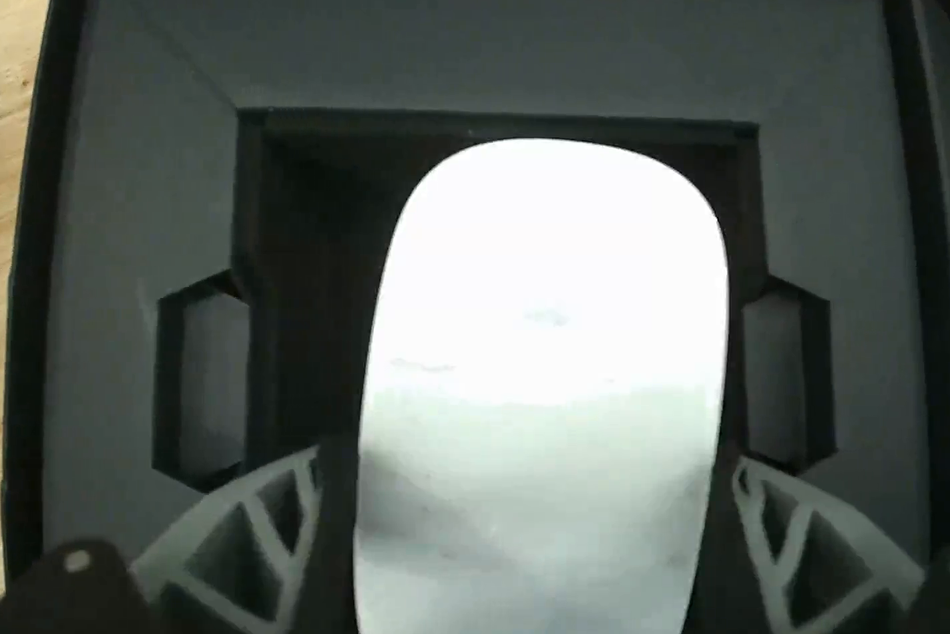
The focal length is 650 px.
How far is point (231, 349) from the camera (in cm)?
14.6
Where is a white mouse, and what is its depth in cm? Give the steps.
Pixel: (543, 395)
Opposite edges: (361, 415), (716, 455)
Span in the image = √((716 - 361)² + (455 - 415)²) = 357 px
Actual span ≈ 5.7 cm
Depth = focal length · actual span / span in the image = 650 · 5.7 / 357 = 10.4 cm
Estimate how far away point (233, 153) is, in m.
0.141
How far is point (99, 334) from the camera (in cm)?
13.2
